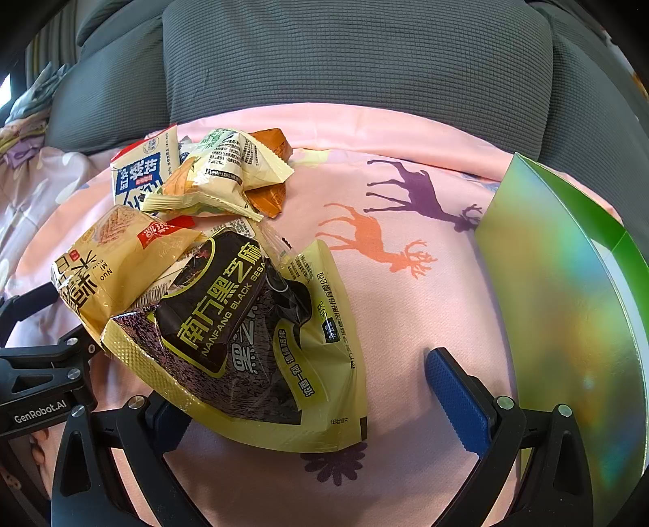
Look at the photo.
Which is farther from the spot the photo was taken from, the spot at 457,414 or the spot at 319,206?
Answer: The spot at 319,206
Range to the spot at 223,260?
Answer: About 87 millimeters
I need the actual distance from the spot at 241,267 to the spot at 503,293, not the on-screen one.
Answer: About 138 millimeters
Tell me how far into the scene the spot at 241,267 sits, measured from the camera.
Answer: About 89 millimeters
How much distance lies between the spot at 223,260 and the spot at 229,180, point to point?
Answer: About 64 millimeters
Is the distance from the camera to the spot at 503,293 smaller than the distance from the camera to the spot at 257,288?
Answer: No
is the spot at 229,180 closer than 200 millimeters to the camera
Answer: Yes
